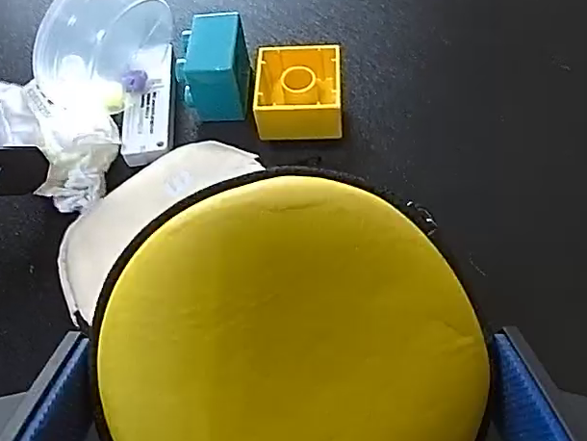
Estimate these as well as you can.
the yellow block located at (297, 94) grip opening ... 1.3 inches
sensor-to-teal block located at (215, 65) distance ... 8.4 inches
measured depth of the yellow round zip case ... 3.8 inches
lens-to-yellow block located at (297, 94) distance ... 8.5 inches
